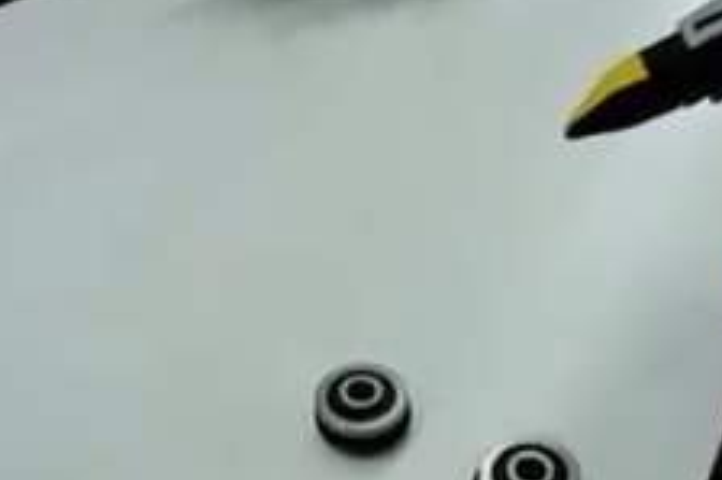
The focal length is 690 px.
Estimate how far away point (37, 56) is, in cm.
73.8
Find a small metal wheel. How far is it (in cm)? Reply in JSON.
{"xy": [362, 401], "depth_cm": 29.0}
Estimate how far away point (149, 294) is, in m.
0.373
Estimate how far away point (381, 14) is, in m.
0.814
